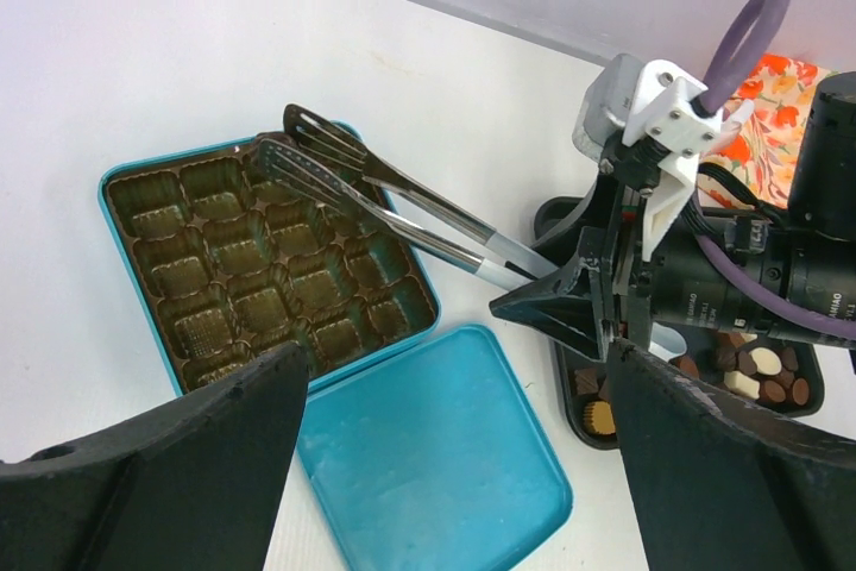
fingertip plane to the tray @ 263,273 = 6.9 inches
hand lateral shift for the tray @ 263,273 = left 5.8 inches
